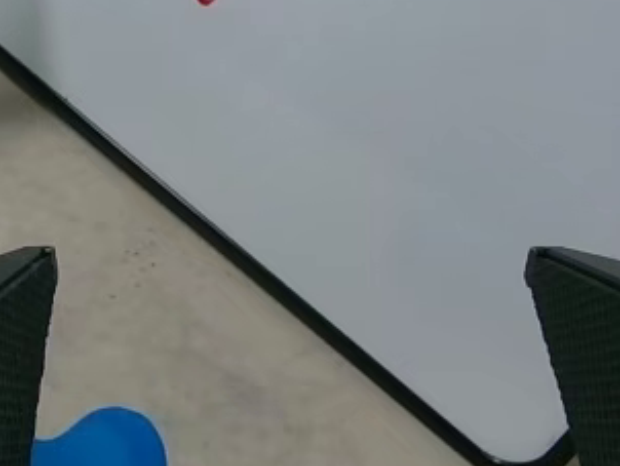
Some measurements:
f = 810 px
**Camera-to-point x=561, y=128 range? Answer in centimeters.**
Depth: 16.3 cm.

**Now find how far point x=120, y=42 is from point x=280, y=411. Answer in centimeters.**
Approximately 10.7 cm.

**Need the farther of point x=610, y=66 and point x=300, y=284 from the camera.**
point x=300, y=284

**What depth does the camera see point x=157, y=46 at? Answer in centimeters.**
Its depth is about 20.9 cm.

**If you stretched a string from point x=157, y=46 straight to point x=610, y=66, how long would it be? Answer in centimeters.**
Just about 11.1 cm.

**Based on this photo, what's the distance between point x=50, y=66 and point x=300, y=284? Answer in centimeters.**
About 10.1 cm apart.

